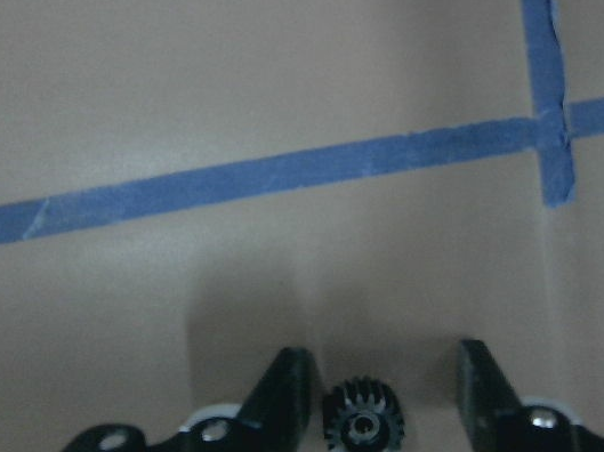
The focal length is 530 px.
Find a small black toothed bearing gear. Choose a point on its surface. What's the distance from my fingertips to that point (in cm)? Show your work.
Where the fingertips would meet: pixel (377, 370), depth: about 16.0 cm
Small black toothed bearing gear: pixel (362, 414), depth: about 14.4 cm
Forward = object depth - fingertip depth = 14.4 - 16.0 = -1.6 cm
Right of the fingertips: about -0.5 cm
Down from the fingertips: about 0.6 cm
Total distance = sqrt(forward^2 + right^2 + down^2) = sqrt((-1.6)^2 + (-0.5)^2 + 0.6^2) = 1.8 cm
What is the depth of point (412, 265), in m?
0.148
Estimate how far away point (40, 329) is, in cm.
14.3
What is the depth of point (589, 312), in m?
0.154
